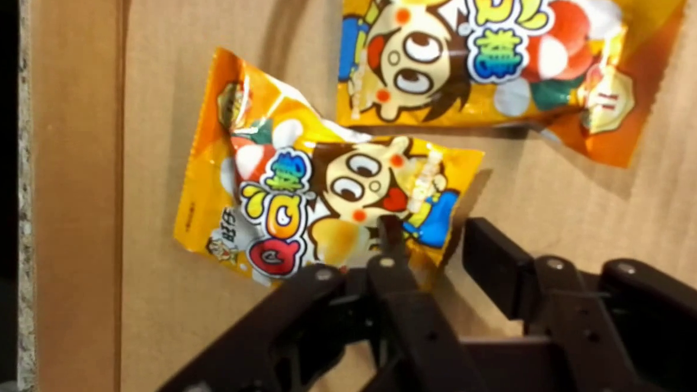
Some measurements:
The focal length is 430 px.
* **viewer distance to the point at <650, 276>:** 4.5 inches.
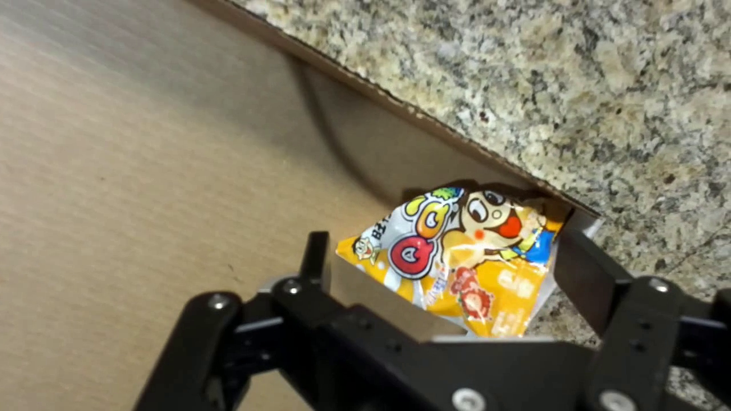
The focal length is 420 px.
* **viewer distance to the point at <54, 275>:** 9.0 inches.
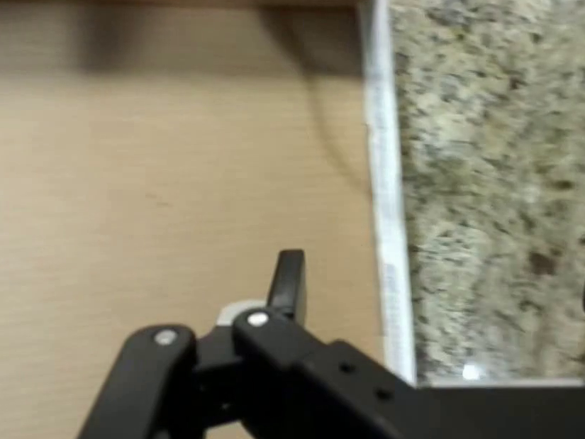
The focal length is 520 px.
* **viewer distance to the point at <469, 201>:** 15.0 inches.
